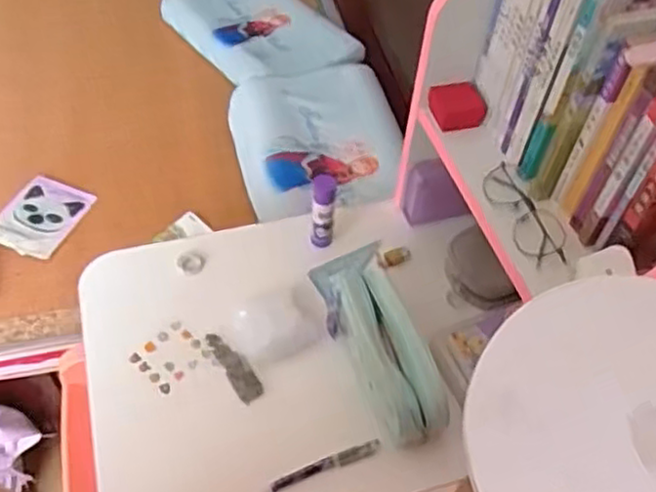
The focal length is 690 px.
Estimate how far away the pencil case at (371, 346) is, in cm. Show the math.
Edges: (339, 255), (428, 441)
Physical size ≈ 24.3 cm
Size in pixels = √((428 − 339)² + (441 − 255)²) = 206 px
Distance = focal length × physical size ÷ size in pixels = 690 × 24.3 ÷ 206 = 81.4 cm
